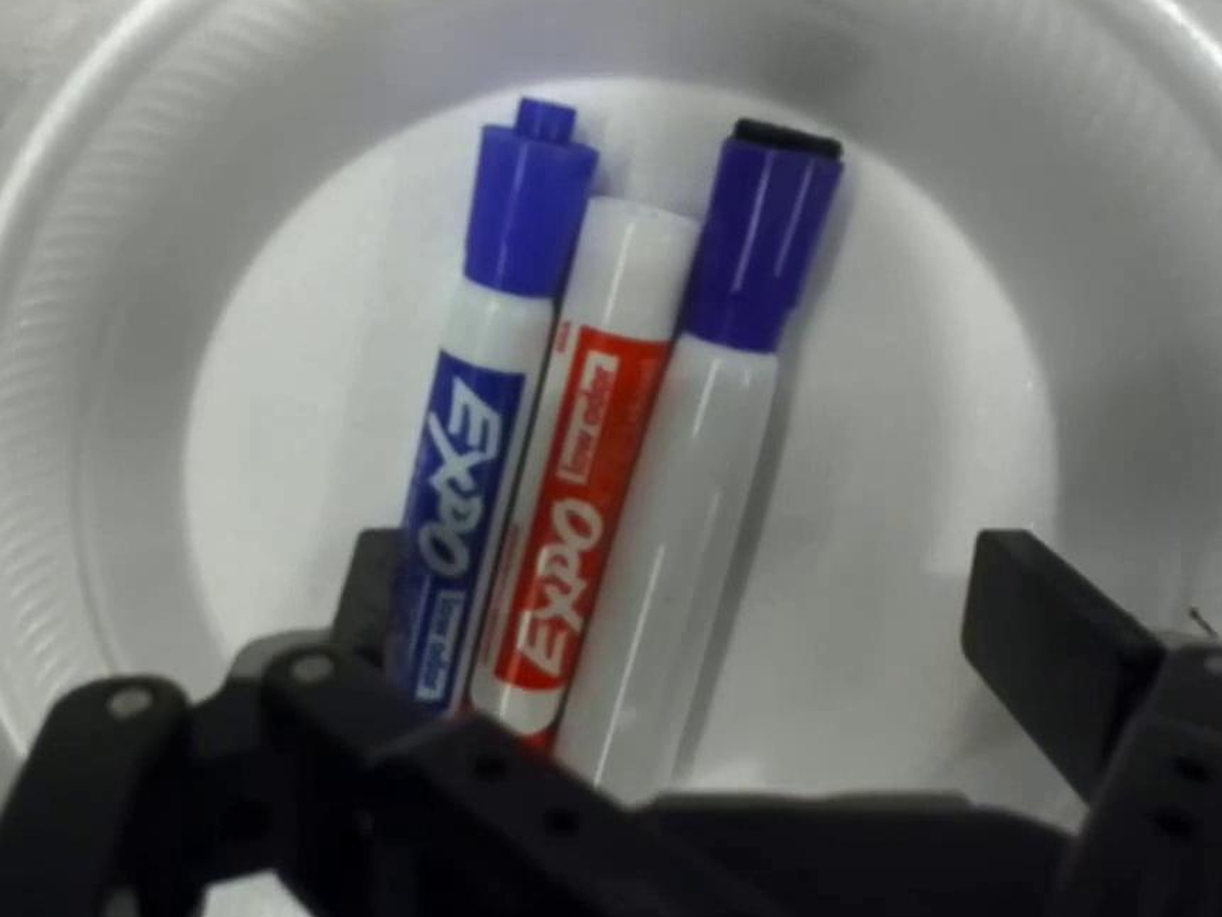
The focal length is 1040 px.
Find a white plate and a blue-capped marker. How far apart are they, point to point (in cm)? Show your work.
White plate: pixel (1085, 351), depth ≈ 16.2 cm
Blue-capped marker: pixel (537, 169), depth ≈ 15.1 cm
Difference in the image plane ≈ 8.9 cm
Depth difference = 16.2 − 15.1 = 1.1 cm
Total distance = √(difference in the image plane² + depth difference²) = √(8.9² + 1.1²) = 9.0 cm
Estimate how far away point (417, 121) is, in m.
0.166
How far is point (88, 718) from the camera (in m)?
0.105
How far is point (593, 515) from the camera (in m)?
0.167
